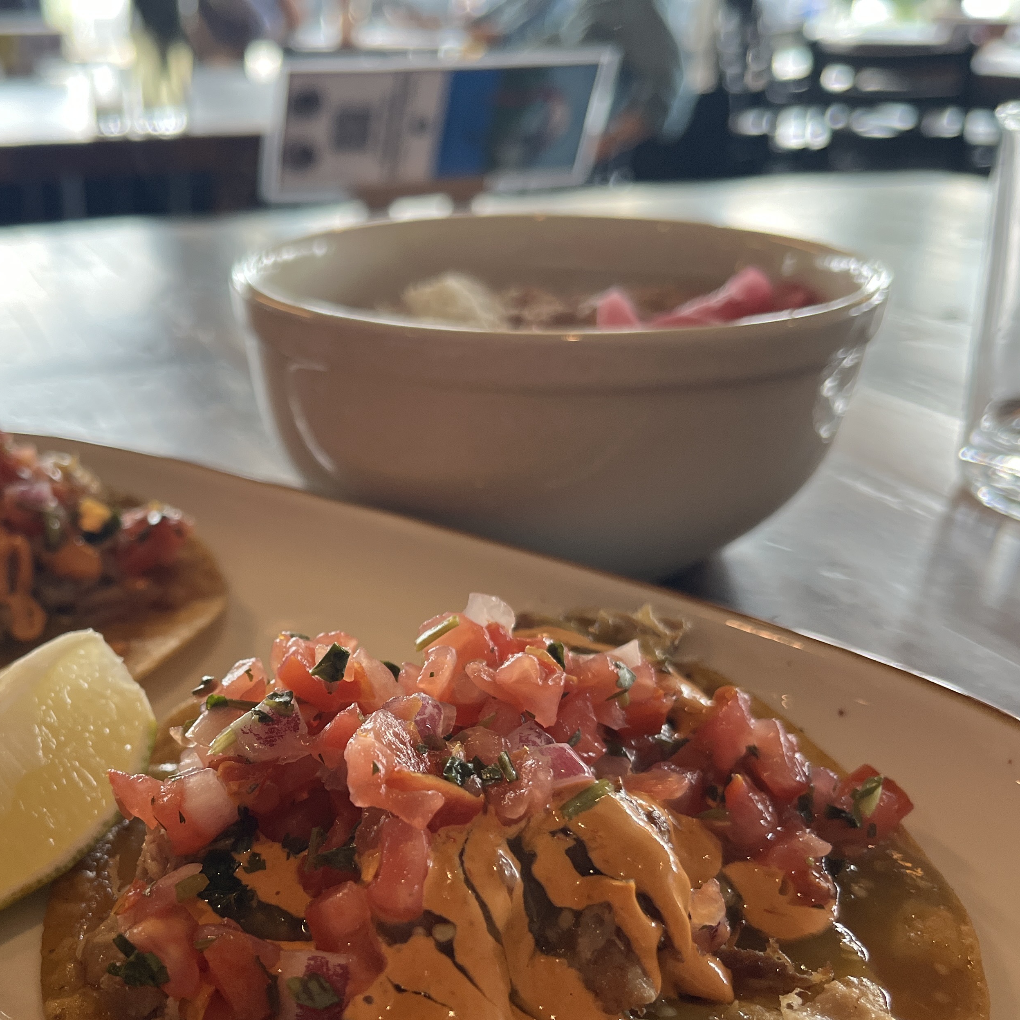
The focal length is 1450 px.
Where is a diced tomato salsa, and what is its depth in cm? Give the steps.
Pixel: (435, 774)
Edge pixels: (119, 905), (870, 767)
Span in pixels = sqrt((870 - 119)^2 + (905 - 767)^2) = 764 px
Real span: about 9.2 cm
Depth = focal length * real span / span in pixels = 1450 * 9.2 / 764 = 17.5 cm
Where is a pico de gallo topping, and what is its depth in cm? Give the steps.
Pixel: (465, 877)
Edge pixels: (82, 956), (906, 798)
Span in pixels = sqrt((906 - 82)^2 + (956 - 798)^2) = 839 px
Real span: about 9.6 cm
Depth = focal length * real span / span in pixels = 1450 * 9.6 / 839 = 16.6 cm
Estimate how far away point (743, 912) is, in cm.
17.5
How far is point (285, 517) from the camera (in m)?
0.261
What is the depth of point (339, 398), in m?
0.241
